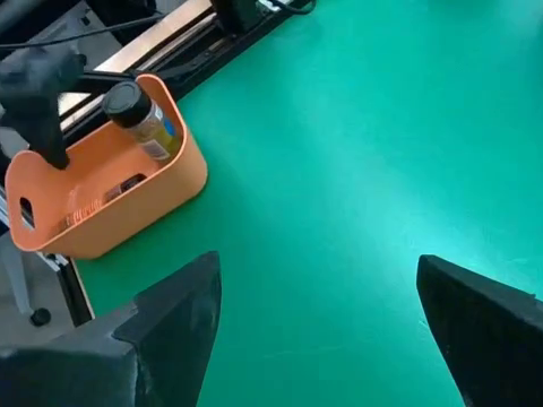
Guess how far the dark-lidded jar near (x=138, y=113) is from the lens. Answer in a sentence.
The estimated depth of the dark-lidded jar near (x=138, y=113) from the camera is 35.9 cm.
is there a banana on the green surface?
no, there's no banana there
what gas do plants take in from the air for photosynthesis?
carbon dioxide
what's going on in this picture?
a gripper's dark fingers are over a mostly bare green surface, with an orange container holding a black-capped bottle near the edge and another dark gripper-like part beside it.
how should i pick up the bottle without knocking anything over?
grip it by the cap and lift gently
